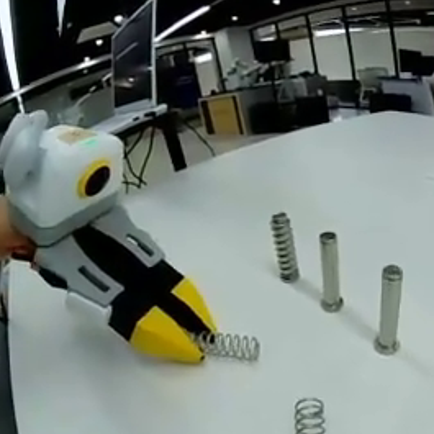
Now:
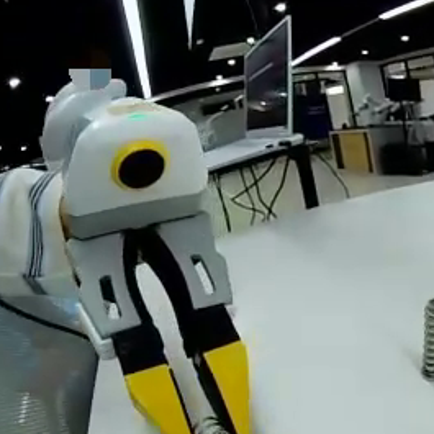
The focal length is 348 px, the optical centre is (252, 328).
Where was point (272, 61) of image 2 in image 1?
[138, 40]
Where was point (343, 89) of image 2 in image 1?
[211, 56]
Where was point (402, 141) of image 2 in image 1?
[271, 100]
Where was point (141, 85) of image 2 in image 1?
[10, 78]
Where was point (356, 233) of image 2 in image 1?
[220, 185]
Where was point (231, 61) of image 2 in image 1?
[99, 41]
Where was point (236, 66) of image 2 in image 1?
[103, 46]
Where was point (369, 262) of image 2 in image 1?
[232, 206]
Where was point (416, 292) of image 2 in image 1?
hidden
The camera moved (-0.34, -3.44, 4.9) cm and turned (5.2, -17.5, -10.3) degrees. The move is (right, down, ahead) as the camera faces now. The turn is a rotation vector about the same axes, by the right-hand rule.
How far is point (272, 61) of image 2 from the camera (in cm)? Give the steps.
In image 1: (138, 40)
Lens distortion: too large to triangulate
Depth ≈ 53.7 cm
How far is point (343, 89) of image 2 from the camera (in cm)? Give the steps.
In image 1: (211, 56)
Lens distortion: too large to triangulate
Depth ≈ 481.3 cm
